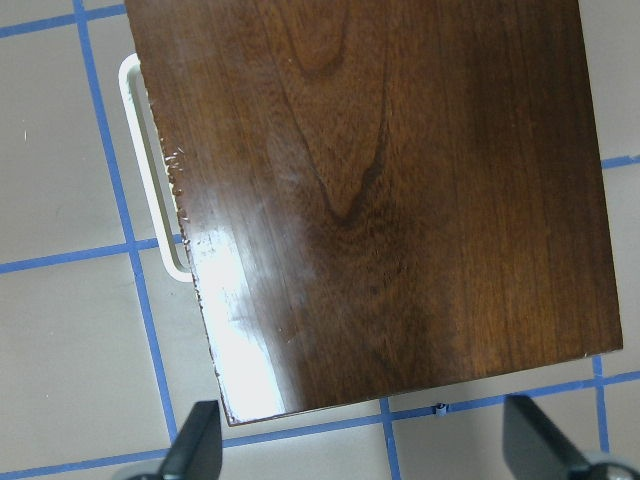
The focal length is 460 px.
Input: Along the gripper's pointing direction, how far is the fingertip plane from the handle seen at (x=149, y=170), in cm? Answer in JSON.
Output: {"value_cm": 19}
Input: How far must the arm move sideways so the gripper is aligned with the handle seen at (x=149, y=170), in cm? Answer in JSON. Count right as positive.
Output: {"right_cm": -14}
Input: Vertical offset of the handle seen at (x=149, y=170) w.r.t. gripper axis, gripper frame. Answer in cm. Answer in JSON. Positive means down.
Output: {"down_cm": -9}
